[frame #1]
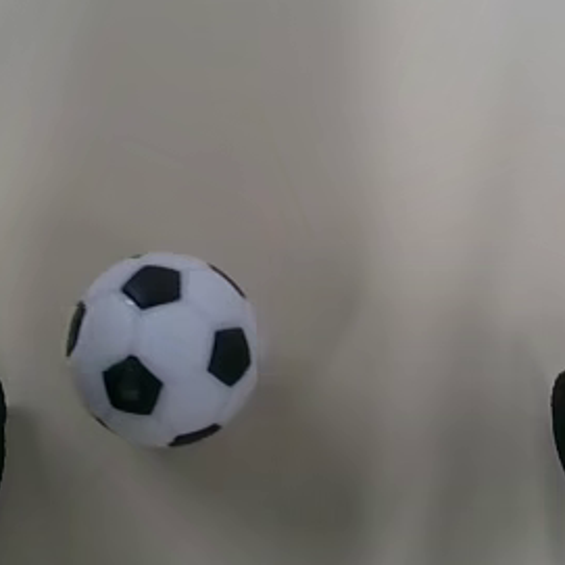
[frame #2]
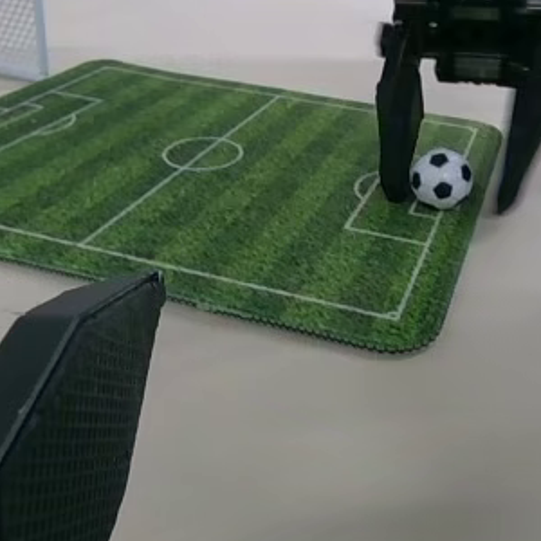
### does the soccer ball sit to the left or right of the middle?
Right.

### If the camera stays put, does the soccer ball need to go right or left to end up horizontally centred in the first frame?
Right.

